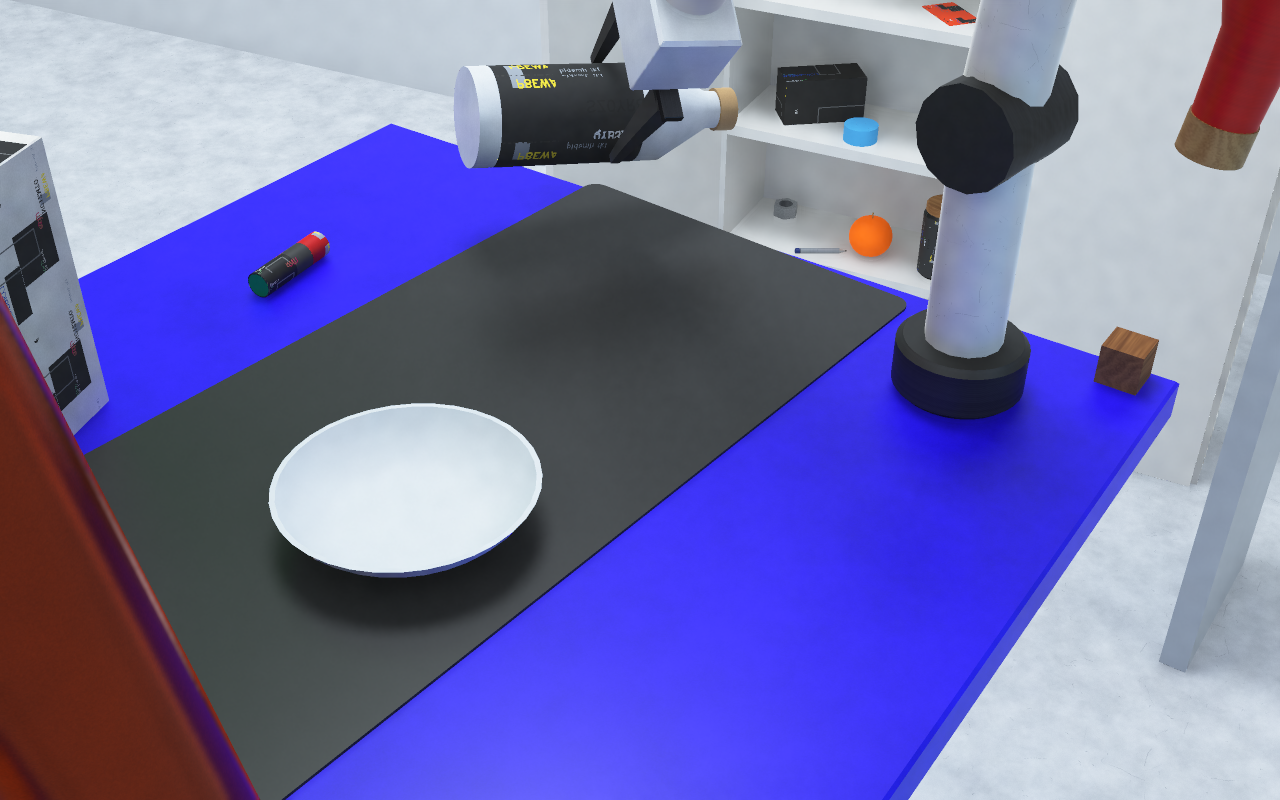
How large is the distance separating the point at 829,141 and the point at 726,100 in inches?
51.45

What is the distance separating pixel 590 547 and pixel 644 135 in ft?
1.021

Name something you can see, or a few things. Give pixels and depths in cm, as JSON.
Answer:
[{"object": "bowl", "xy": [405, 489], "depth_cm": 78.6}, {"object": "bottle", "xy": [567, 114], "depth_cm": 95.8}]

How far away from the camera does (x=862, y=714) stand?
2.171 feet

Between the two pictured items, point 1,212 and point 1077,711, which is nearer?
point 1,212

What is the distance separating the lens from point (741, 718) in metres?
0.660

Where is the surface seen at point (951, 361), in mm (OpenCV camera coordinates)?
(181, -22, 838)

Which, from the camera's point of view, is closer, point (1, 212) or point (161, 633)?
point (161, 633)

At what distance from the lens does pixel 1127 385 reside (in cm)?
87.1

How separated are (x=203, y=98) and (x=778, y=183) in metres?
1.654

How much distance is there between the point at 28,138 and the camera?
76.1 cm

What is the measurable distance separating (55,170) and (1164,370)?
2362 mm

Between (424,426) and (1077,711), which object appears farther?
(1077,711)

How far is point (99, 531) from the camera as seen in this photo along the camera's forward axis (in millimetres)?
282

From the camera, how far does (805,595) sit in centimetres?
72.7

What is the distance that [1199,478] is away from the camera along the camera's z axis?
230.6 centimetres

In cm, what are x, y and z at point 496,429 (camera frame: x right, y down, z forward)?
(-7.9, 1.6, 79.6)

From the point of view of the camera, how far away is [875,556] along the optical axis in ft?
2.464
